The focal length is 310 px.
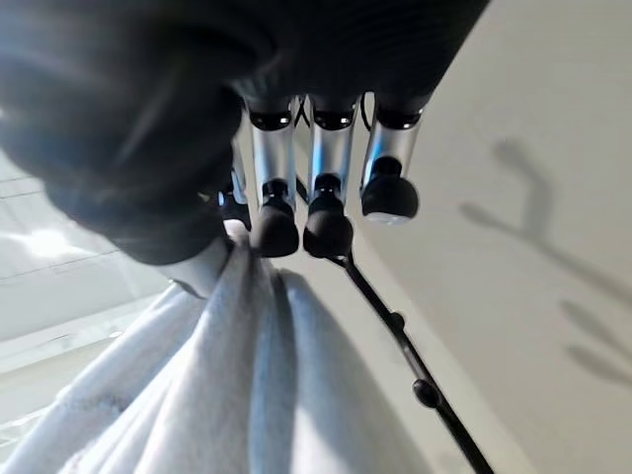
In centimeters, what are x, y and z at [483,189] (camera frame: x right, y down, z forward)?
(27.7, -9.6, 47.5)

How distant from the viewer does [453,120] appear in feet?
1.55

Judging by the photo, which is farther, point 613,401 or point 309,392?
point 613,401

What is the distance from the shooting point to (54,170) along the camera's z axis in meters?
0.07

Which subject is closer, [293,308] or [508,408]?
[293,308]

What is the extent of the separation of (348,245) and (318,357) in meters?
0.05

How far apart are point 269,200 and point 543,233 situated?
45.7cm

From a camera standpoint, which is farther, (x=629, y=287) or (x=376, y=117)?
(x=629, y=287)

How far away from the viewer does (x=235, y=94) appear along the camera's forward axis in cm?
6.6

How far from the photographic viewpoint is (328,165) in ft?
0.44

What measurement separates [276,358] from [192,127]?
0.07 m

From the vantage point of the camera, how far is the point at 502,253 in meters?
0.49

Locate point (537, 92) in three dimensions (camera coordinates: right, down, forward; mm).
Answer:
(278, -188, 365)

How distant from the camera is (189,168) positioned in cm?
7.1

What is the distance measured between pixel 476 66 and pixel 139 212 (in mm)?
492

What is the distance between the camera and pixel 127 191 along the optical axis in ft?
0.24

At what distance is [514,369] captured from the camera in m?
0.53
